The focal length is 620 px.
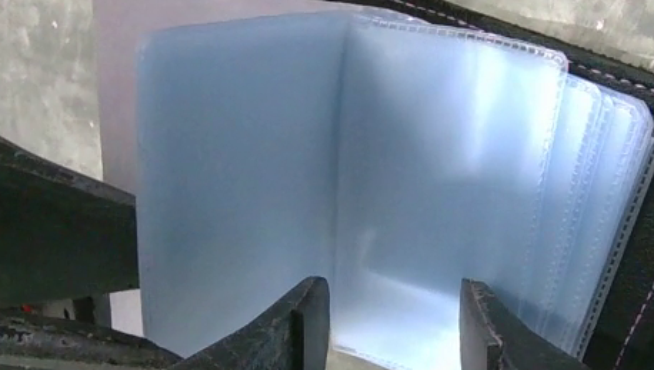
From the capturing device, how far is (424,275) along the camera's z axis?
0.151 metres

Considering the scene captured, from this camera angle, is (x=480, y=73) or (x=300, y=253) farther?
(x=300, y=253)

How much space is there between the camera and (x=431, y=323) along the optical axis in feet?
0.510

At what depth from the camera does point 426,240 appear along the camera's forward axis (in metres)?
0.148

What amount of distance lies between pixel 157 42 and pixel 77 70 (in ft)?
0.617

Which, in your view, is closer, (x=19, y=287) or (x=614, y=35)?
(x=614, y=35)

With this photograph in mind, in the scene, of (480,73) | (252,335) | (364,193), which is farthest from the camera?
(364,193)

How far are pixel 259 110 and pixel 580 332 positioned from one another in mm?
84

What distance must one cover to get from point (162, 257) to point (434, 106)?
0.065 meters

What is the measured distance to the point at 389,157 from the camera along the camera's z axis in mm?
147

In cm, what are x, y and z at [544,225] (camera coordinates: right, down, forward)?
(4.6, 0.8, 12.6)

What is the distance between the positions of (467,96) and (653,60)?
37 millimetres

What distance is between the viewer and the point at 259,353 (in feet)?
0.316

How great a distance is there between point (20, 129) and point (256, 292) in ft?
0.841

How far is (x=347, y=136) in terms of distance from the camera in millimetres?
150

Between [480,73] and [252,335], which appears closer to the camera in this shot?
[252,335]

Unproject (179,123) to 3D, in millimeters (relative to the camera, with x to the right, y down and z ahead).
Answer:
(-27, -11, 120)

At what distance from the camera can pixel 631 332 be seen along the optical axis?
0.121 m

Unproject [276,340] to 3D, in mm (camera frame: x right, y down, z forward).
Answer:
(-8, 26, 104)

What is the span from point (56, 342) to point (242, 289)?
0.041 m

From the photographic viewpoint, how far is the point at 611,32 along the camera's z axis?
0.115 metres

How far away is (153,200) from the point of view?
0.400 ft

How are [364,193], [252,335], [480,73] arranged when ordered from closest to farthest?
[252,335] → [480,73] → [364,193]
